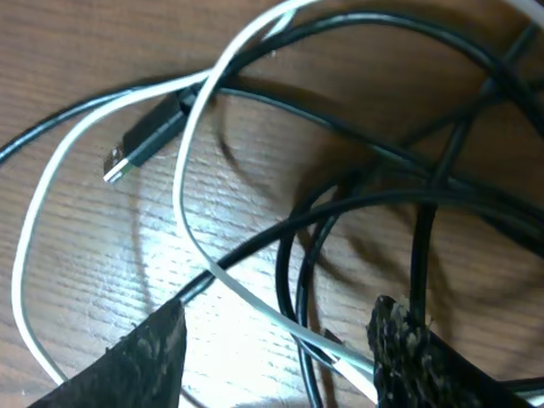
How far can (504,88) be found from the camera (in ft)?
0.39

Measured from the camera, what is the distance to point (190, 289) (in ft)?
0.49

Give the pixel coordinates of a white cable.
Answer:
[180,180]

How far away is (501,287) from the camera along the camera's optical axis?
134 millimetres

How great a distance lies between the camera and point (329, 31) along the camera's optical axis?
126mm

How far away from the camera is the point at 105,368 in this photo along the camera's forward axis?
6.2 cm

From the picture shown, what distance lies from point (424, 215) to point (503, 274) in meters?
0.04

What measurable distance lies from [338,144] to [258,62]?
0.04 m

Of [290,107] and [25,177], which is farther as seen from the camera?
[25,177]

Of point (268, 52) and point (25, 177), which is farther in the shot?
point (25, 177)

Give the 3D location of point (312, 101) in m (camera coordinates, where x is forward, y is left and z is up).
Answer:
(0.131, -0.014, 0.037)

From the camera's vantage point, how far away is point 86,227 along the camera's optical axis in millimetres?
152

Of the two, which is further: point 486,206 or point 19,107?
point 19,107

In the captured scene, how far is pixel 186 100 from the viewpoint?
135mm

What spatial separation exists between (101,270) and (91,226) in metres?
0.02

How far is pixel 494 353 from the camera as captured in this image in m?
0.14

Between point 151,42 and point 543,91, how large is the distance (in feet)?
0.45

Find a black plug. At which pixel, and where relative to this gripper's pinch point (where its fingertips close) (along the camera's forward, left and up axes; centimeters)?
(145,135), offset (4.3, 4.7, 6.0)

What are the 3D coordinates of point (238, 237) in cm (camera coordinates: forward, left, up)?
(14.4, 1.3, -1.3)
